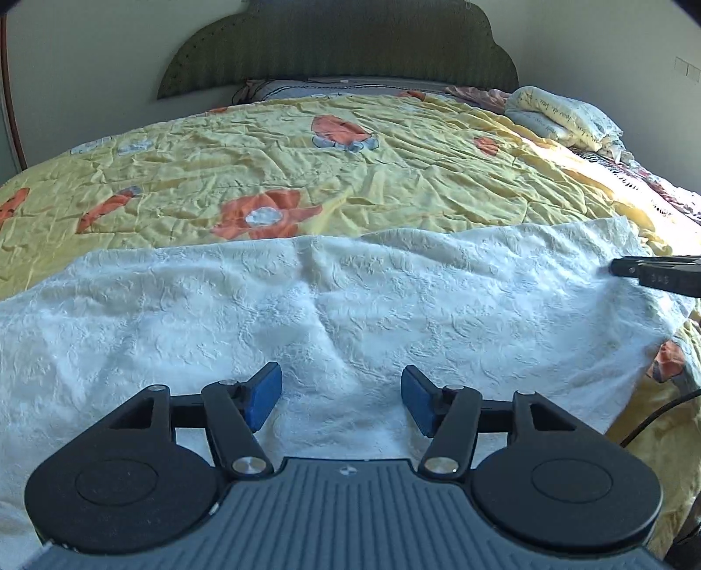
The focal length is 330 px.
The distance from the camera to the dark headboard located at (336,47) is 1.157m.
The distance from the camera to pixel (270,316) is 0.183m.
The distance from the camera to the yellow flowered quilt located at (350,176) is 0.331m.
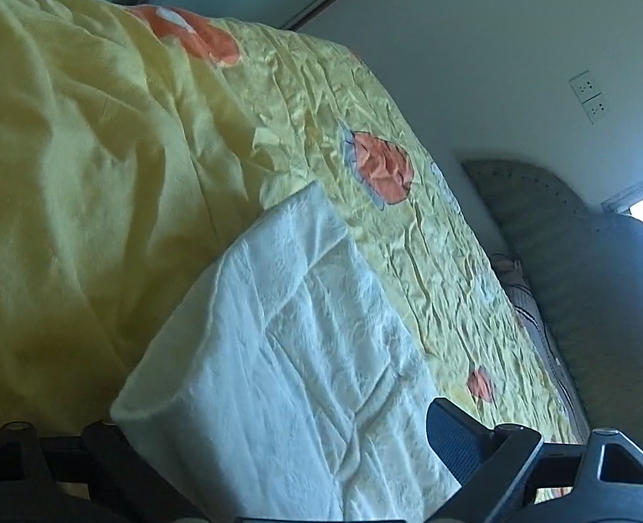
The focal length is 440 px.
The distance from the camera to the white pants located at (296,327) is 0.179m.
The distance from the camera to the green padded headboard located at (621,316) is 1.414m.
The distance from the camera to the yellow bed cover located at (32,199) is 0.112m.
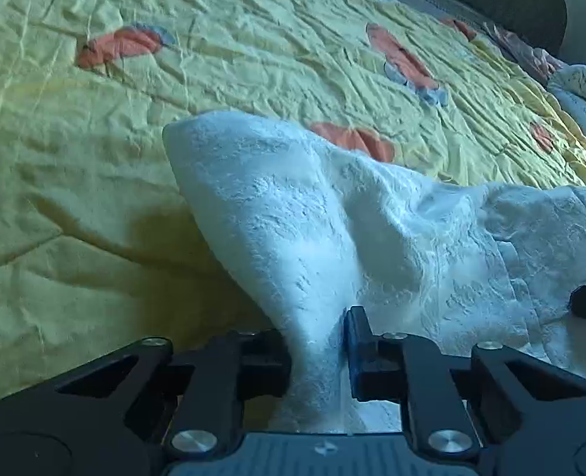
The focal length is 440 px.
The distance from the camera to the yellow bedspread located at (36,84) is 0.220m.
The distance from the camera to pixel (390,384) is 0.093m.
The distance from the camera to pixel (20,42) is 0.238m.
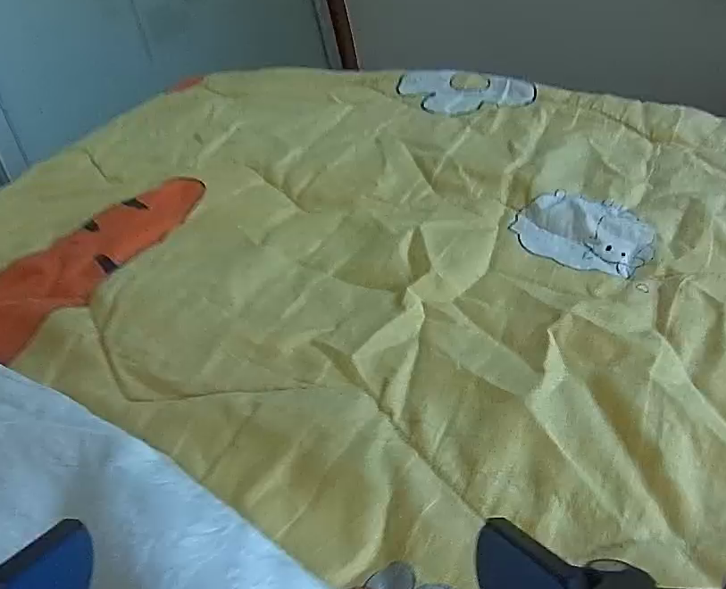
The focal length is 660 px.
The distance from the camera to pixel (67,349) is 0.294m.
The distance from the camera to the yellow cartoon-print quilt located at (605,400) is 0.220m.
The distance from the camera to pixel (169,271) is 0.331m.
